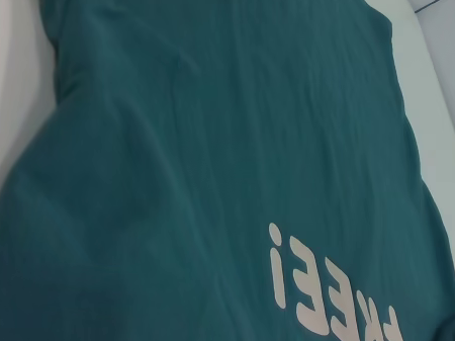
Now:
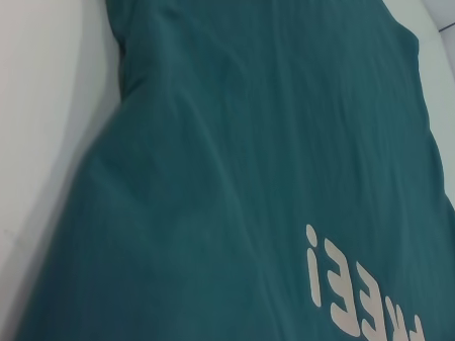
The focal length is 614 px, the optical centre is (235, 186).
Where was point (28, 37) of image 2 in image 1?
out of view
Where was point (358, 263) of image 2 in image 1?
[327, 259]
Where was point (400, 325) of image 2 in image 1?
[373, 318]
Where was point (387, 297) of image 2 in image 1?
[359, 292]
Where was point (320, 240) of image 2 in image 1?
[284, 238]
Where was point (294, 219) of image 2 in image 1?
[255, 218]
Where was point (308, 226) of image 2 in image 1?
[272, 224]
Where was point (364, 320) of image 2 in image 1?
[333, 317]
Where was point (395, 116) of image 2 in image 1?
[368, 103]
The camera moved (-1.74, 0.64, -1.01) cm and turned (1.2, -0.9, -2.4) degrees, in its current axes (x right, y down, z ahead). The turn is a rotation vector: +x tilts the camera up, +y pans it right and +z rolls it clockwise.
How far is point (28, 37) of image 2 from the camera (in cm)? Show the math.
In image 1: out of view, so can't triangulate
Depth: about 21.2 cm
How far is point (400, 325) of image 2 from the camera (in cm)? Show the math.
In image 1: (373, 318)
Lens distortion: small
Corrected for the turn = (373, 318) rotated by (-1.2, 0.9, 2.4) degrees = (378, 338)
Shift in x = 378 - 400 = -22 px
Pixels from centre = 378 - 235 = 143 px
Depth = (focal length * move right - pixels from centre * move ahead) / shift = (614 * (-1.74) - 143 * (-1.01)) / (-22) = (-1068.36 - (-144.43)) / (-22) = -923.93 / (-22) = 42.0 cm
